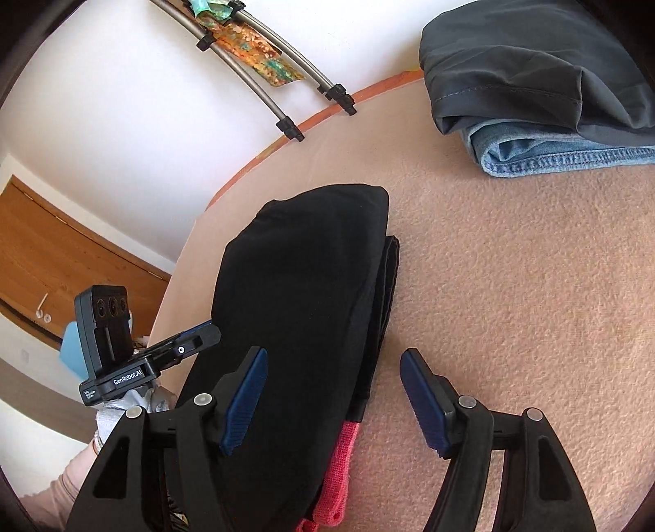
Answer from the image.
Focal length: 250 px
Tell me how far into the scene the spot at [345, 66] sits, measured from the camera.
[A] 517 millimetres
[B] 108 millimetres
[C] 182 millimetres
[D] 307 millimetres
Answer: D
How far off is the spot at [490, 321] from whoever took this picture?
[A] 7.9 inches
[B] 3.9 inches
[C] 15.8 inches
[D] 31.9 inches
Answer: B
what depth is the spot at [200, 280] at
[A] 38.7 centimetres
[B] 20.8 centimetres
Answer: A
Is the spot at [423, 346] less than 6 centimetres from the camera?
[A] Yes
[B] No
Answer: B
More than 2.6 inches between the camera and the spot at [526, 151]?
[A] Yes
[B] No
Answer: A
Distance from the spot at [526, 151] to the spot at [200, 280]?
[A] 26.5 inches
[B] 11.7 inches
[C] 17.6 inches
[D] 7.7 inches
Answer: C
